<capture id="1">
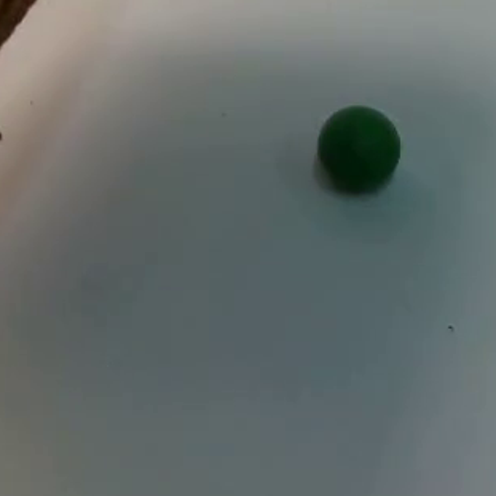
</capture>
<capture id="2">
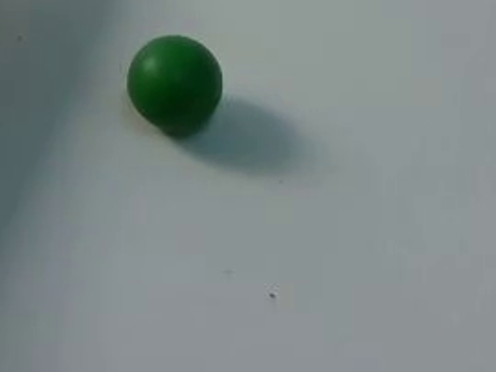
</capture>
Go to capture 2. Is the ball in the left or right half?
Left
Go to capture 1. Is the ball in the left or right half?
Right
